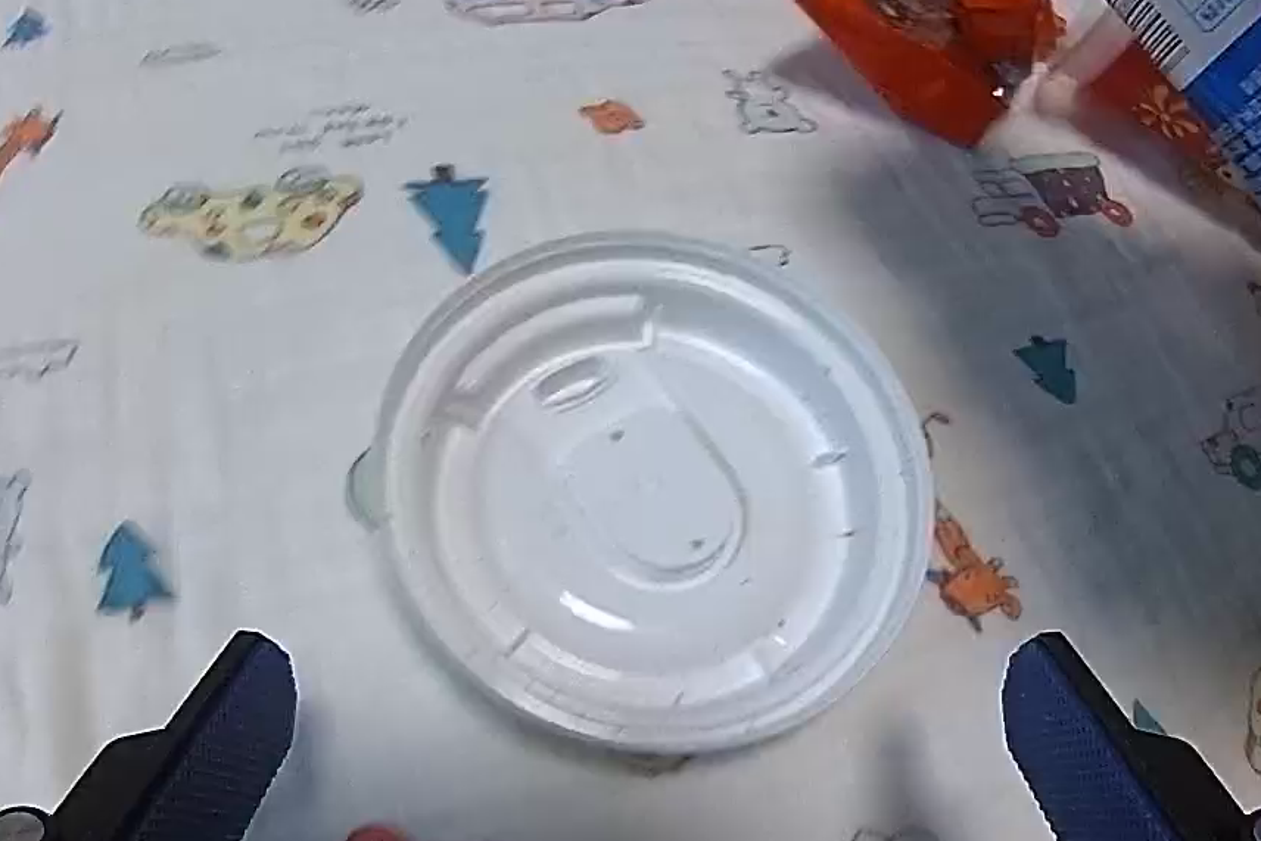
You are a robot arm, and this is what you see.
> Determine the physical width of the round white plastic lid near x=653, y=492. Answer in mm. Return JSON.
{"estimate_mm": 101}
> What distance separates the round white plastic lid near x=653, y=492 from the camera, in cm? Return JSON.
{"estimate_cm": 17}
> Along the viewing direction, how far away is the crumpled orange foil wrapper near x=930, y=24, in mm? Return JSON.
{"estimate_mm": 216}
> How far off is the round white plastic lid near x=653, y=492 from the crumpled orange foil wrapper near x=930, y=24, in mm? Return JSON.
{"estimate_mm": 144}
